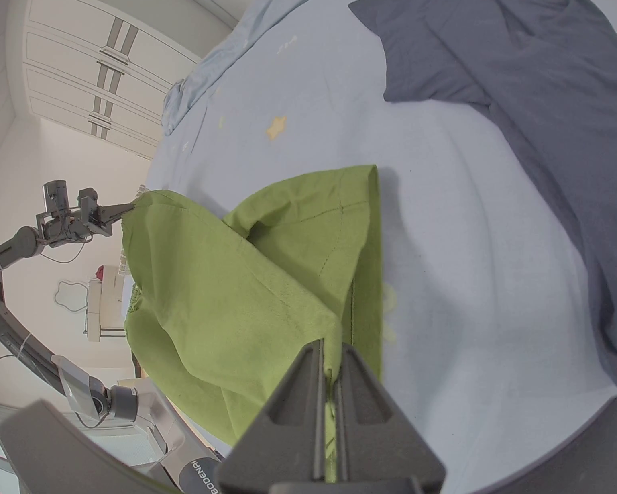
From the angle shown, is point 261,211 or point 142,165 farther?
point 142,165

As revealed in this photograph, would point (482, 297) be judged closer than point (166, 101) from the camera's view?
Yes

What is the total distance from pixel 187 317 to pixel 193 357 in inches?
1.89

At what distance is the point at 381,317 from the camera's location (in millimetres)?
115

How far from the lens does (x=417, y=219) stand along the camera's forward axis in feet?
0.378

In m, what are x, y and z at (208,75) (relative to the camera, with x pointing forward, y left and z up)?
(0.575, 0.374, 0.608)

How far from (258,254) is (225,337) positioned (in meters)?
0.078

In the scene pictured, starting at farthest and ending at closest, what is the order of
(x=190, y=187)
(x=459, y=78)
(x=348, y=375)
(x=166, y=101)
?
(x=166, y=101), (x=190, y=187), (x=459, y=78), (x=348, y=375)

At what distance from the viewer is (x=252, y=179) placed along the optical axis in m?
0.238

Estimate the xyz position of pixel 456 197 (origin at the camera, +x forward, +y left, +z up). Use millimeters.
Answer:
(102, -86, 28)

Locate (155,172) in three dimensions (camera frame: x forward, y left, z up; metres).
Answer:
(0.846, 0.745, 0.347)

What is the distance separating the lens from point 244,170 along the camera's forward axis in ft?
0.841

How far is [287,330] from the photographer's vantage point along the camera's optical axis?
130mm

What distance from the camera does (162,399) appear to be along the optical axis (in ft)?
1.167

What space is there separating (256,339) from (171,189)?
20.70 inches

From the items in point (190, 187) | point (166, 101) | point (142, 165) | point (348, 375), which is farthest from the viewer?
point (142, 165)

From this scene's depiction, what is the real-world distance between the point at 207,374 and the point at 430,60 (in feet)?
1.099

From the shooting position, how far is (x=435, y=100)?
11.6cm

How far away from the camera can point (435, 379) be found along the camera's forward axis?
91mm

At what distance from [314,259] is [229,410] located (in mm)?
156

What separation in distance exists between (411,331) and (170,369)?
0.275 m

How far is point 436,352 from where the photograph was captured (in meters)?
0.095
